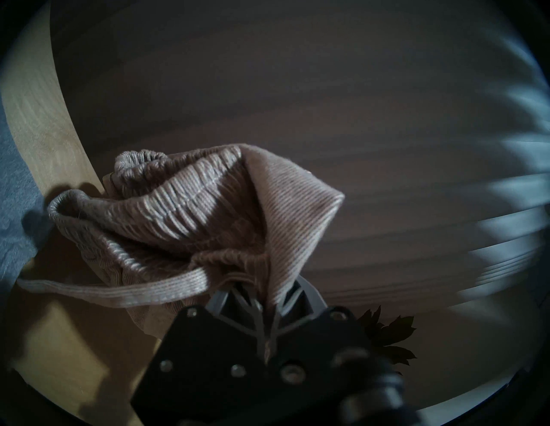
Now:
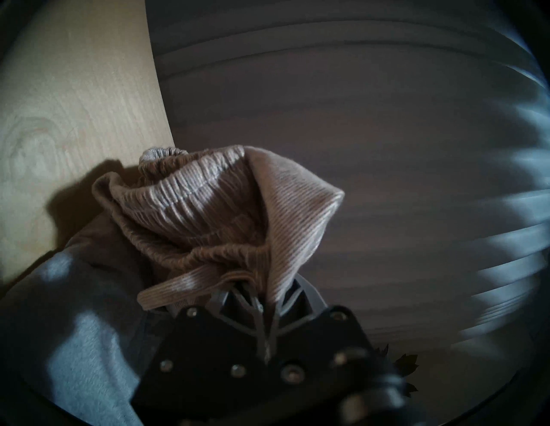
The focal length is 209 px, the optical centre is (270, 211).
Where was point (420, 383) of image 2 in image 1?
[418, 349]
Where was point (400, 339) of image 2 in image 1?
[393, 301]
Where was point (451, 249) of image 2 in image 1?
[446, 195]
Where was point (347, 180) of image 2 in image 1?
[319, 109]
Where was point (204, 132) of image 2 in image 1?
[145, 65]
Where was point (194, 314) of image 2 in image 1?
on the gripper
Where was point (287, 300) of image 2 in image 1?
on the gripper
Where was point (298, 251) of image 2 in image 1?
moved
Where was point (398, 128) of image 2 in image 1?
[374, 42]
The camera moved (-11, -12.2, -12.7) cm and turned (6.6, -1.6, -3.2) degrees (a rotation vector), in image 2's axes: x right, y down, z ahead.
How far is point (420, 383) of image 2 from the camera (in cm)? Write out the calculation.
In image 1: (418, 349)
Lens distortion: too large to triangulate
Depth by eye ≈ 111.7 cm
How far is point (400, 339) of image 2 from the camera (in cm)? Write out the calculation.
In image 1: (393, 301)
Lens distortion: too large to triangulate
Depth by eye ≈ 120.9 cm
